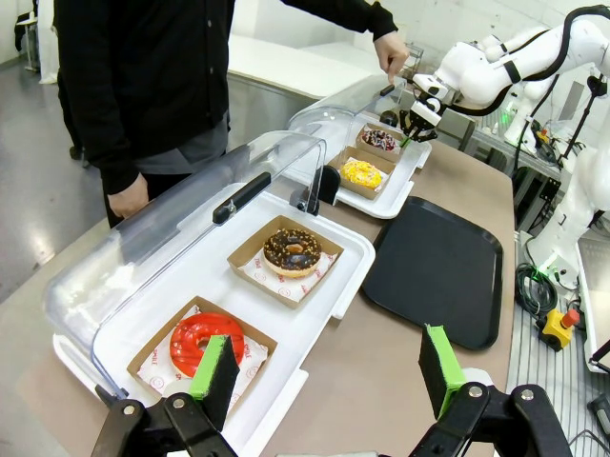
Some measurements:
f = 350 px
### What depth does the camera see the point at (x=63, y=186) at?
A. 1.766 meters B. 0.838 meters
A

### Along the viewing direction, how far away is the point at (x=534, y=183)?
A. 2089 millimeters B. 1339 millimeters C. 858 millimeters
A

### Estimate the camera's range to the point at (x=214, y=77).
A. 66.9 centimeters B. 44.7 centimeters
A

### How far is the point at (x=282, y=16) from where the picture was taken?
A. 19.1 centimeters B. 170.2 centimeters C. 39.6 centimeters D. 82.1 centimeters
B

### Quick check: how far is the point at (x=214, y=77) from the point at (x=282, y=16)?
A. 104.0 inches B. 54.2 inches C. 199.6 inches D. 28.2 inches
B

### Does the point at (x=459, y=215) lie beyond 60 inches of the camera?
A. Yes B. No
B

